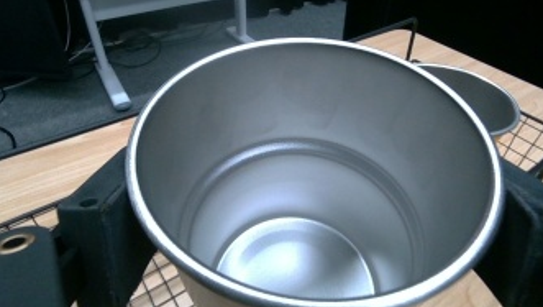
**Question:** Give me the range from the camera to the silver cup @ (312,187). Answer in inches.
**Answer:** approximately 4.7 inches

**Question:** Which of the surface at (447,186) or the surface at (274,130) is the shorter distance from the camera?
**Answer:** the surface at (447,186)

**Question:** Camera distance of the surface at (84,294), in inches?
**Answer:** approximately 2.7 inches

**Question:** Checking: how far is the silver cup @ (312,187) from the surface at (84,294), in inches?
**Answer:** approximately 2.8 inches

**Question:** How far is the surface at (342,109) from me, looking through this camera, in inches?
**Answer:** approximately 3.9 inches

